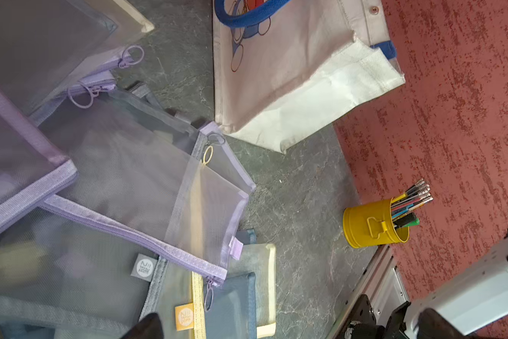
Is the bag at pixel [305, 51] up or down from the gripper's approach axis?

up

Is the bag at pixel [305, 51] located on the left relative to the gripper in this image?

nope

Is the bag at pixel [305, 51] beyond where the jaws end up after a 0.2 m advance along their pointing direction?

yep

